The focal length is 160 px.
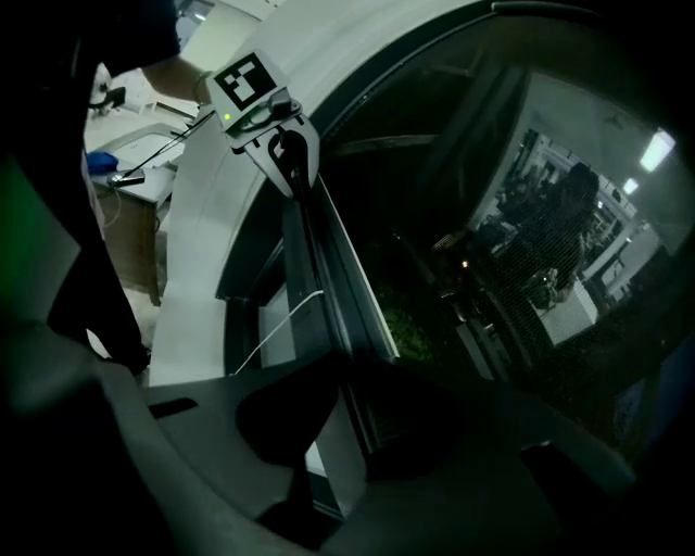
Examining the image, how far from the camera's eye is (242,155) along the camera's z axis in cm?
30.9

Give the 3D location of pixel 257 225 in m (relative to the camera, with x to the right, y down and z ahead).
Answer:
(-0.248, -0.134, 0.404)

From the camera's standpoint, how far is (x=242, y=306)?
2.112 ft

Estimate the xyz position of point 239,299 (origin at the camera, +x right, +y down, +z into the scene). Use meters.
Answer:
(-0.481, 0.109, 0.640)

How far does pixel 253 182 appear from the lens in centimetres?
35.7

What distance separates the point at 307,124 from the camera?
0.580ft

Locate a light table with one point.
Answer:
(136, 164)

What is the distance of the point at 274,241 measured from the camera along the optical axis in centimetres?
45.3

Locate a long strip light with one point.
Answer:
[657,149]

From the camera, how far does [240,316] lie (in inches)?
24.60

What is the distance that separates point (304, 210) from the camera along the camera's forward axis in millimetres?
204

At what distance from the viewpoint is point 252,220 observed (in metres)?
0.39

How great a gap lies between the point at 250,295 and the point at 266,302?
7.5 centimetres
